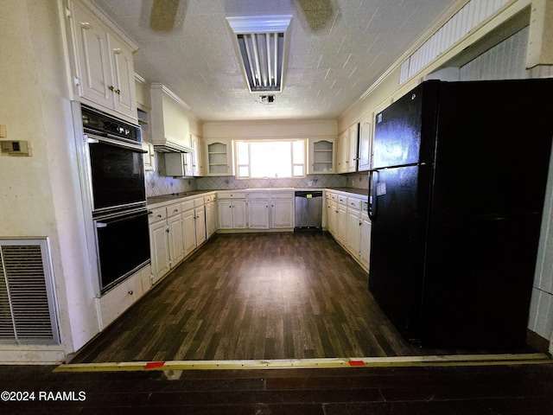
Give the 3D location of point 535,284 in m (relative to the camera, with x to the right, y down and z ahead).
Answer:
(1.76, 0.52, 1.48)

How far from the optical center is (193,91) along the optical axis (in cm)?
324

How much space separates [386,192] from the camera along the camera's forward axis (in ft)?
5.78

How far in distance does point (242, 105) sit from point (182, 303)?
332 cm

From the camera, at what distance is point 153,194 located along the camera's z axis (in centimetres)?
342

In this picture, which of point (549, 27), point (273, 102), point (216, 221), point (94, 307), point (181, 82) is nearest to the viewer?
point (549, 27)

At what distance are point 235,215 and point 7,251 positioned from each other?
3.63m

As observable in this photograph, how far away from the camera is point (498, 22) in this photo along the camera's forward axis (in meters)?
1.38

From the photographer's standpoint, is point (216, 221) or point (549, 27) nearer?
point (549, 27)

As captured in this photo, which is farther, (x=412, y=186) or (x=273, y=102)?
(x=273, y=102)

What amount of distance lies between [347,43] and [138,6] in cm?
182

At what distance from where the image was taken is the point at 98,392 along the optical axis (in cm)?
121

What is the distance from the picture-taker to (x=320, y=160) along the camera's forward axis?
5309 mm

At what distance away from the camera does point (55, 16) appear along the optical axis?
1.36 metres

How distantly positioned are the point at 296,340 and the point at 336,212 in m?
2.78

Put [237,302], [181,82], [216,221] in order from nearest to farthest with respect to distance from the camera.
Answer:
[237,302] < [181,82] < [216,221]

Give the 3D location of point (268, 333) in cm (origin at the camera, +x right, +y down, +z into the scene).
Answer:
(-6, 96, 166)

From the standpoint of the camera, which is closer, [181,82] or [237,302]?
[237,302]

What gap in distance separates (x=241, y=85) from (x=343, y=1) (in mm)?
1757

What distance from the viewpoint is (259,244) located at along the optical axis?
4.07 meters

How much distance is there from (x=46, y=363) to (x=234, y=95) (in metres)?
3.55

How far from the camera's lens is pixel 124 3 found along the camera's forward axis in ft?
5.32

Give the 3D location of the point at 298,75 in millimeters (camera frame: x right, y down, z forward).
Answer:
(285, -1707, 2820)
